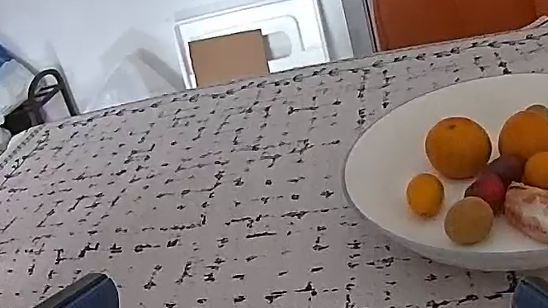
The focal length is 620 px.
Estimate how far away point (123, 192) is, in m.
0.495
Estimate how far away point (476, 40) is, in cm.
61.9
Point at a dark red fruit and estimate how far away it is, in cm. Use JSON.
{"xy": [488, 185], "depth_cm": 34.3}
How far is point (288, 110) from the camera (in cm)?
56.4
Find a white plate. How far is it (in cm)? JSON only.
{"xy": [387, 155], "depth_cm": 40.2}
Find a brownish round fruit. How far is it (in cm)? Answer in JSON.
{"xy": [456, 144], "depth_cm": 38.1}
